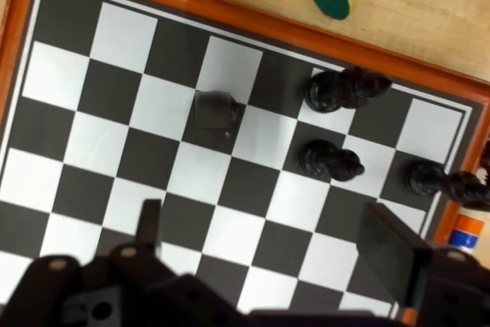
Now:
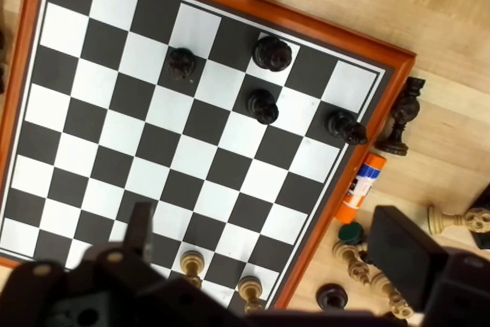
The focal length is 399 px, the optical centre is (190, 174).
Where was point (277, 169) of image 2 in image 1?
[346, 245]
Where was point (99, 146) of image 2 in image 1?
[103, 228]
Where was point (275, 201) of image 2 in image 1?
[347, 289]
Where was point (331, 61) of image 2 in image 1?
[405, 100]
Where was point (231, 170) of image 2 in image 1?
[286, 250]
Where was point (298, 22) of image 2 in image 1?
[359, 54]
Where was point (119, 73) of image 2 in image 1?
[130, 128]
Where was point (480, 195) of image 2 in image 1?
out of view
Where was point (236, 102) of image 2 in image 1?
[288, 158]
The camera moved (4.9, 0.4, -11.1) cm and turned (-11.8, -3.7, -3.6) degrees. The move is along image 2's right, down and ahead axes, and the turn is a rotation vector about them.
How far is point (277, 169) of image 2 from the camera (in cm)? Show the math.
Match in image 1: (346, 245)
Lens distortion: small
Without the rotation = (346, 245) rotated by (11.8, 3.7, 3.6) degrees = (371, 173)
Parallax in x = 371 - 277 = 94 px
Pixels from centre = 371 - 190 = 181 px
Depth = (focal length × move right - pixels from centre × move ahead) / parallax = (399 × 4.9 - 181 × (-11.1)) / 94 = (1955.1 - (-2009.1)) / 94 = 3964.2 / 94 = 42.2 cm
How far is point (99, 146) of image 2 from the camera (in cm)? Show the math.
Match in image 1: (103, 228)
Lens distortion: small
Without the rotation = (103, 228) rotated by (11.8, 3.7, 3.6) degrees = (130, 141)
Parallax in x = 130 - 99 = 31 px
Pixels from centre = 130 - 190 = -60 px
Depth = (focal length × move right - pixels from centre × move ahead) / parallax = (399 × 4.9 - (-60) × (-11.1)) / 31 = (1955.1 - 666) / 31 = 1289.1 / 31 = 41.6 cm
